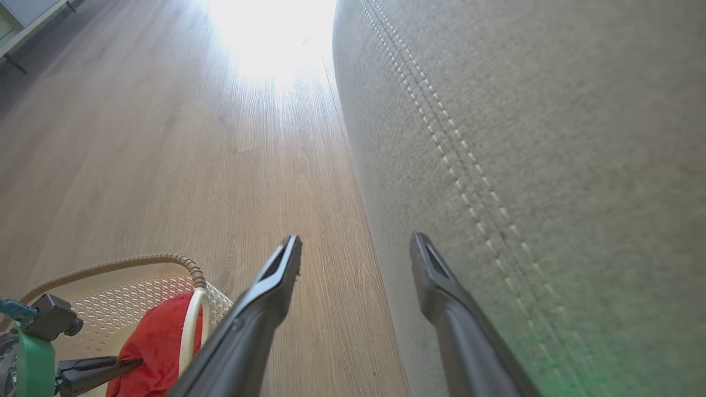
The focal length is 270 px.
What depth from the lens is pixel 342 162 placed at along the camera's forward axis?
56.5cm

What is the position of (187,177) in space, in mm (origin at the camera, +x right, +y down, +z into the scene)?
(-373, -45, 614)

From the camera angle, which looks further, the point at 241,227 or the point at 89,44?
the point at 89,44

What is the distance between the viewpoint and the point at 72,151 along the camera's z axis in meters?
0.77

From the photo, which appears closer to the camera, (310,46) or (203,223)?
(203,223)

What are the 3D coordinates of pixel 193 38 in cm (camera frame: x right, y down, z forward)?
(-64.1, -64.4, 107.7)

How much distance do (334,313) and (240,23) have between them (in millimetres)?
1173

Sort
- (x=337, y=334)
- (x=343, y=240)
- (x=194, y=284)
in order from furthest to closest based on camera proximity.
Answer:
(x=343, y=240), (x=337, y=334), (x=194, y=284)

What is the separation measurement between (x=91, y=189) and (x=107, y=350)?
0.46 meters

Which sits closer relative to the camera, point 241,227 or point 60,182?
point 241,227

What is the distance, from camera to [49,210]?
0.64 metres

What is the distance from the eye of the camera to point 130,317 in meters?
0.37

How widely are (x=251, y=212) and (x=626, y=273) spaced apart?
532mm

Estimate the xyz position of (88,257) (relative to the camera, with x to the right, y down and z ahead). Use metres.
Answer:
(-0.536, 0.122, 0.535)

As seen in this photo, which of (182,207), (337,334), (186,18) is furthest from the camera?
(186,18)

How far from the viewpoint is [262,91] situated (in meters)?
0.76

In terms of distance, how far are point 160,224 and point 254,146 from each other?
25.3 centimetres

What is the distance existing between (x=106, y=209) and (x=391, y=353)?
684mm

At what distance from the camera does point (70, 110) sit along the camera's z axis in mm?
927

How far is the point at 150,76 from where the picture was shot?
947 mm

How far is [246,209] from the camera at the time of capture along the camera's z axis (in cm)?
53.4

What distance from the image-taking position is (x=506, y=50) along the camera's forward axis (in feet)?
0.36

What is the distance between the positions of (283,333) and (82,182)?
70.3 centimetres
